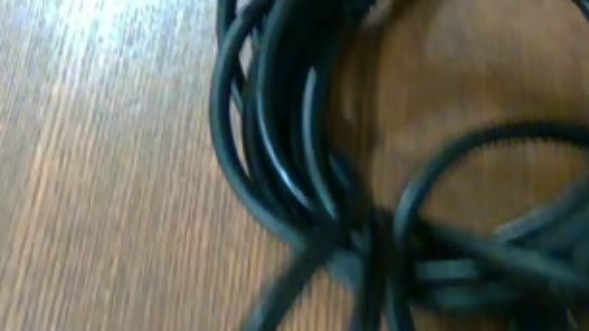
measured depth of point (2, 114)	20.1 cm.
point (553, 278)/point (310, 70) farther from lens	Point (310, 70).
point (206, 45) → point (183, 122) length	2.7 cm.
